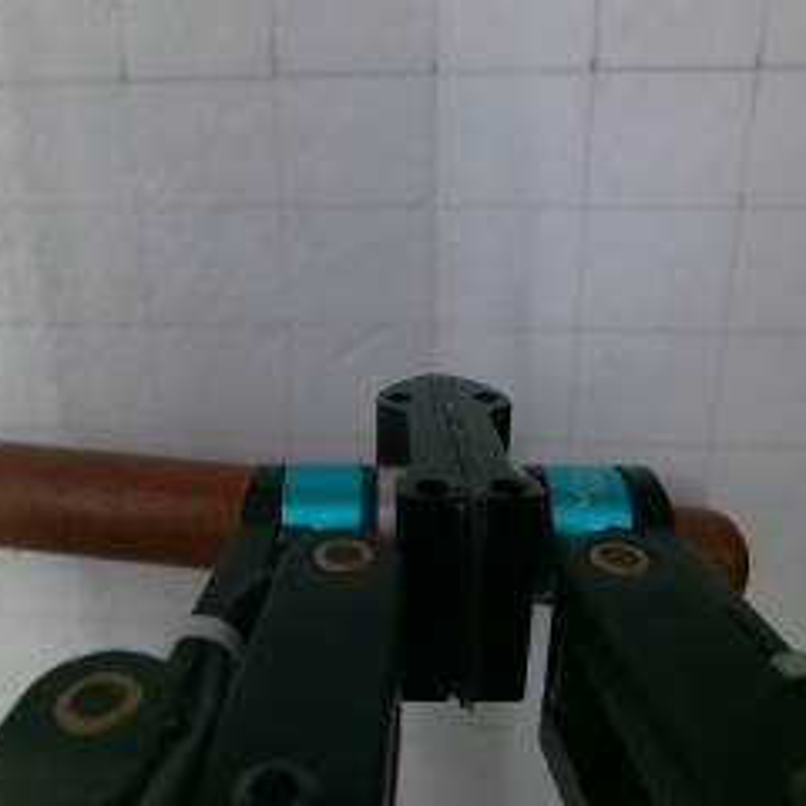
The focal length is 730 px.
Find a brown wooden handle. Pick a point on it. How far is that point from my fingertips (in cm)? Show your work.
Where the fingertips would meet: pixel (428, 449), depth ≈ 11.4 cm
Brown wooden handle: pixel (41, 498), depth ≈ 11.4 cm
Forward = object depth - fingertip depth = 11.4 - 11.4 = 0.0 cm
Right of the fingertips ≈ -6.0 cm
Down from the fingertips ≈ 0.8 cm
Distance = sqrt(forward^2 + right^2 + down^2) = sqrt(0.0^2 + (-6.0)^2 + 0.8^2) = 6.1 cm
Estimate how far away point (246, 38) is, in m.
0.110
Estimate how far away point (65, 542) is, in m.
0.116
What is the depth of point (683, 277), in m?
0.115
